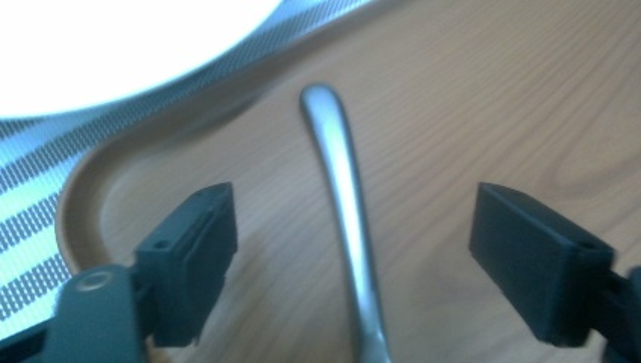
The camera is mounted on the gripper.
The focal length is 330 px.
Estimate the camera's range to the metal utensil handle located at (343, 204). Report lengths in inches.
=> 5.3 inches
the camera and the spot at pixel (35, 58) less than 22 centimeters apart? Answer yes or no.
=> yes
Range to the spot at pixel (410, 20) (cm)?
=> 17.5 centimeters
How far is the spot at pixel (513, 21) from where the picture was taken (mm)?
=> 183 millimeters
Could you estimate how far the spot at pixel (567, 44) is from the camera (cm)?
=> 18.1 centimeters
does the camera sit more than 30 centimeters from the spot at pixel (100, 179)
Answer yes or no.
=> no
